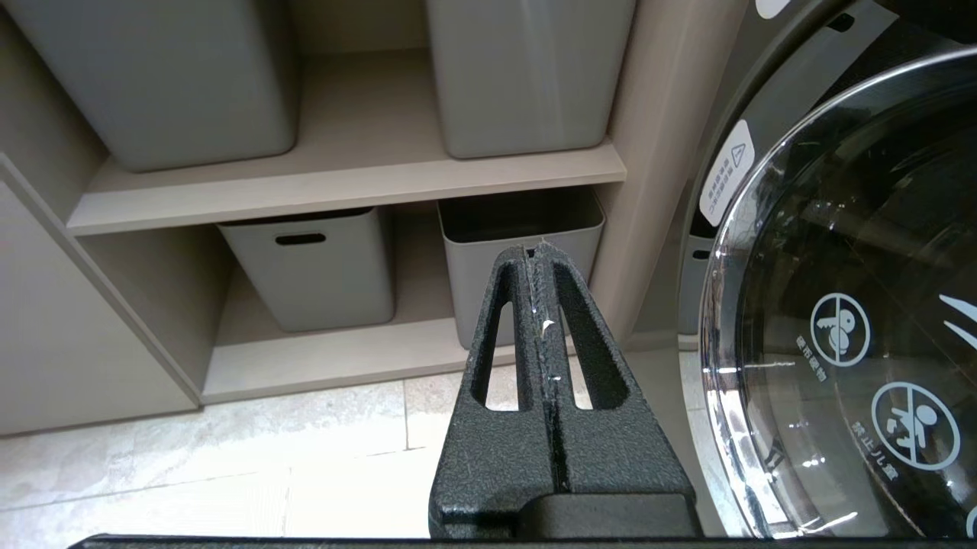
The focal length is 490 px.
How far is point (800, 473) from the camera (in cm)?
39.3
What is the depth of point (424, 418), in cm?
89.9
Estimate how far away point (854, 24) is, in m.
0.311
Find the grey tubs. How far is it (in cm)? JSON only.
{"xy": [313, 264], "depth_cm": 83.4}
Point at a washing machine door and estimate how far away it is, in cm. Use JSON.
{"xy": [846, 305], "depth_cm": 34.8}
